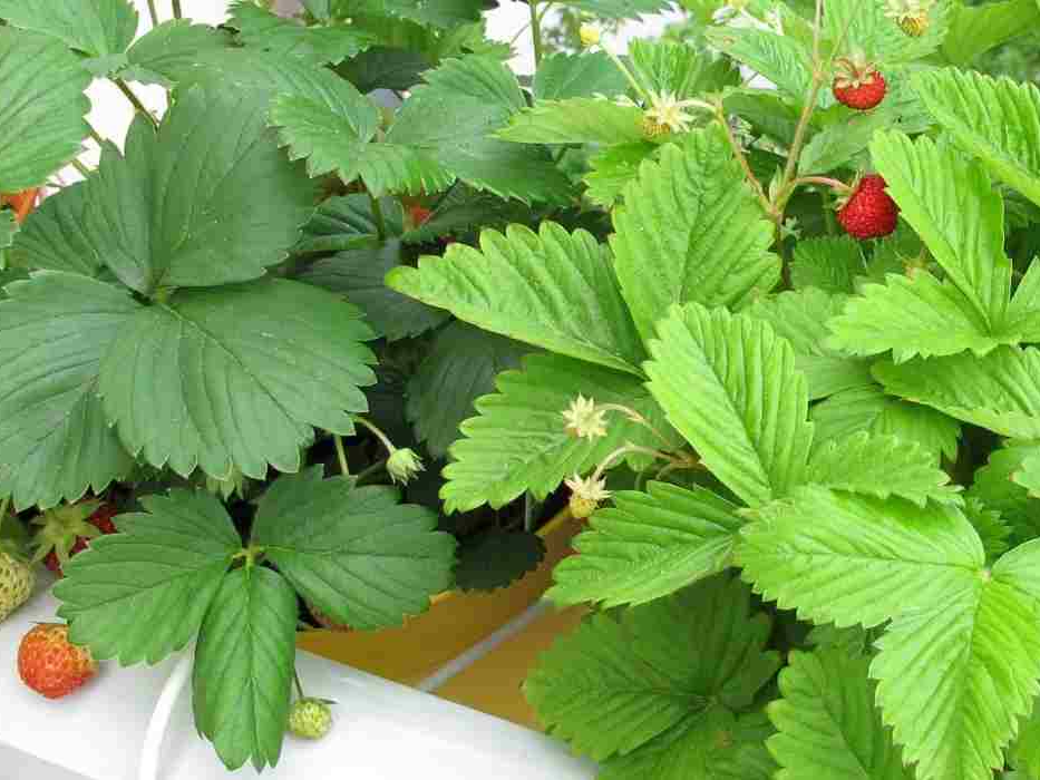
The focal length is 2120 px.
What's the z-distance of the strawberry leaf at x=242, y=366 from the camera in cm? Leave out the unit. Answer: 59
